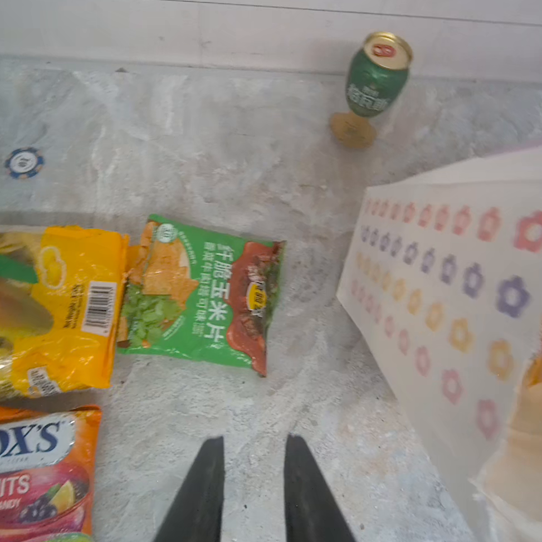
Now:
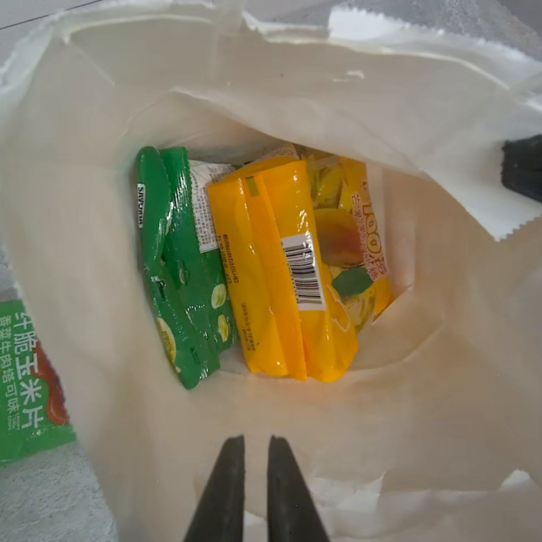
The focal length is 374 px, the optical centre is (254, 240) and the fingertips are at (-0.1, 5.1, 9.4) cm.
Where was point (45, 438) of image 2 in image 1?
[218, 353]
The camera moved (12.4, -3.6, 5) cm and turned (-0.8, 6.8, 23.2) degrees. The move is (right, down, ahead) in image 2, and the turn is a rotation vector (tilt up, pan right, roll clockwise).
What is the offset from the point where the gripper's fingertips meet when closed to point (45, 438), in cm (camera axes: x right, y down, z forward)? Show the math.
In image 1: (218, 353)
Lens distortion: small
Corrected for the turn = (218, 353) rotated by (0.8, -6.8, -23.2) degrees = (221, 363)
Shift in x = 221 - 45 = 176 px
Pixels from centre = 221 - 254 = -33 px
Depth = (focal length * move right - pixels from centre * move ahead) / shift = (374 * 12.4 - (-33) * 5) / 176 = (4637.6 - (-165)) / 176 = 4802.6 / 176 = 27.3 cm
Right of the camera ~ -15.2 cm
Down from the camera ~ 13.4 cm
Offset = (right, down, depth) - fingertips = (-15.2, 13.4, 27.3) - (-0.1, 5.1, 9.4) = (-15.1, 8.3, 17.9) cm
Between the fingers? no
